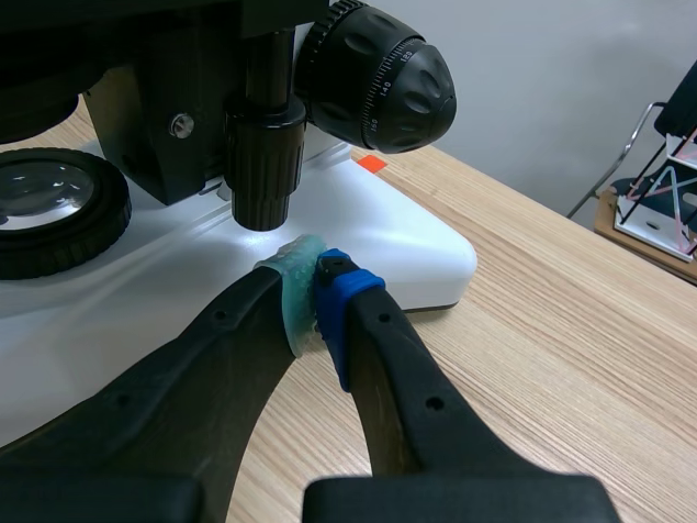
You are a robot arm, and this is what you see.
Q1. does the camera sit more than 4 centimeters from point column 212, row 452
(yes/no)
A1. Yes

Q2. Determine whether point column 600, row 356 is located at a distance greater than 60 centimeters from the camera. (yes/no)
A2. No

Q3. Check whether the distance from the camera to point column 536, row 166 exceeds 60 centimeters. (yes/no)
A3. Yes

Q4. Which is the more distant of point column 564, row 153 and point column 288, row 407? Use a full sentence.
A4. Out of point column 564, row 153 and point column 288, row 407, the one further from the camera is point column 564, row 153.

